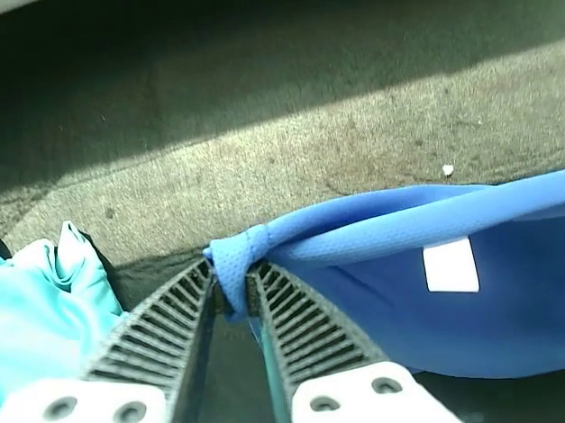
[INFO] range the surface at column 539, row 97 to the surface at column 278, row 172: 22 centimeters.
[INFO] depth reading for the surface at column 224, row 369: 33 centimeters.
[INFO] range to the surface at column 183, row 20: 43 centimeters.
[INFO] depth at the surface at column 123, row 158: 40 centimeters.
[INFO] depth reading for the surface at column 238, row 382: 32 centimeters.
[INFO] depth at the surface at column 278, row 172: 36 centimeters.
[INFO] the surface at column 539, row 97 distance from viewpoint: 33 centimeters.
